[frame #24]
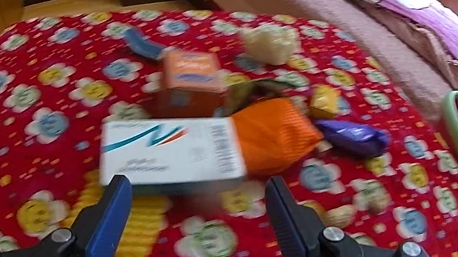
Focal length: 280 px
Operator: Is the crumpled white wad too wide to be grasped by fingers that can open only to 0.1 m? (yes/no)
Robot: No
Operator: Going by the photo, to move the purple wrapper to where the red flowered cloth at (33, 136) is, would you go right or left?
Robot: left
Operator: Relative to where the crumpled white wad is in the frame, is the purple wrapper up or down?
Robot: down
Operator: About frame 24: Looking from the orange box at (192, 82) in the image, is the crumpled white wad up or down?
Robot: up
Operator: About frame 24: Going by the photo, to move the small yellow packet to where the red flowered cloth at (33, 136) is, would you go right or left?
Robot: left
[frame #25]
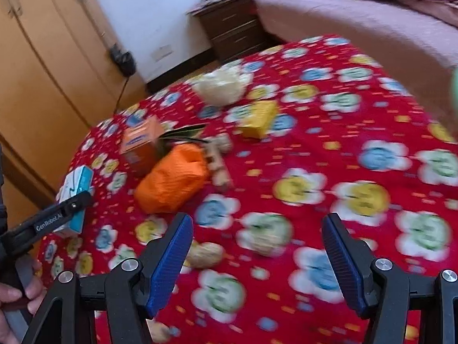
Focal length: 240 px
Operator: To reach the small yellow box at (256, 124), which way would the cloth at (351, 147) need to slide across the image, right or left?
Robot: left
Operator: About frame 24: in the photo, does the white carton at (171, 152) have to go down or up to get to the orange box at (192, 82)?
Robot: up
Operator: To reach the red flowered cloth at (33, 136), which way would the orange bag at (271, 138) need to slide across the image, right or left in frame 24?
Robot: left
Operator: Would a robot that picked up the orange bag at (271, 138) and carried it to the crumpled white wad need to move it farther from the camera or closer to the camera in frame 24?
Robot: farther
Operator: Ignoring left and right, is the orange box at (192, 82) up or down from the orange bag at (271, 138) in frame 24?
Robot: up
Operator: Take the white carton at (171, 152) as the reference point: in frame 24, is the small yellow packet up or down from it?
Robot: up
